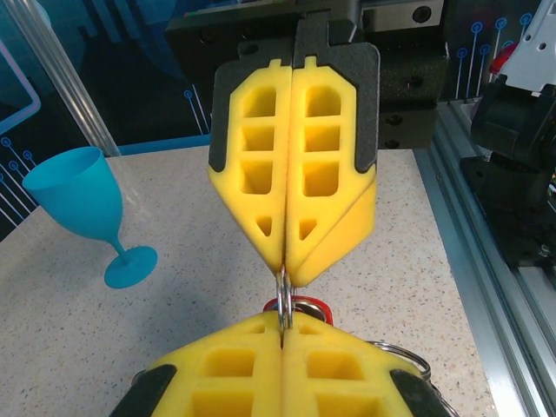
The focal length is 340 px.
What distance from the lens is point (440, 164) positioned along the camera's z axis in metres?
0.513

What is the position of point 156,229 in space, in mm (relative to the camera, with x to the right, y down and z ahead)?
(-188, 34, 524)

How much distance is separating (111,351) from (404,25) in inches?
15.88

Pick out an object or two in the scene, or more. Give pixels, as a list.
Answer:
- keyring [284,300]

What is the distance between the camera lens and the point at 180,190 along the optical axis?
599 millimetres

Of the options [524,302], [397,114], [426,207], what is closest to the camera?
[397,114]

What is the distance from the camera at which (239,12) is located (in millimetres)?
118

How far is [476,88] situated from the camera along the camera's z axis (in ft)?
2.083

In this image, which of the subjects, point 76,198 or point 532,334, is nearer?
point 532,334

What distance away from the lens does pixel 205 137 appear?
2.546ft

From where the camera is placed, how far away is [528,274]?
343mm

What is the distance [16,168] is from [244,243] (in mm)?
485

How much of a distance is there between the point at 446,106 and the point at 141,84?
0.628 meters

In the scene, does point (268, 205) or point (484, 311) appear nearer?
point (268, 205)

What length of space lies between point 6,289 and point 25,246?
0.099 meters

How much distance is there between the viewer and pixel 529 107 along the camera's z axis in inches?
12.44

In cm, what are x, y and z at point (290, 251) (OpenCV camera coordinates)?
(0.3, 1.2, 9.3)

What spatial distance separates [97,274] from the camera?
1.537ft
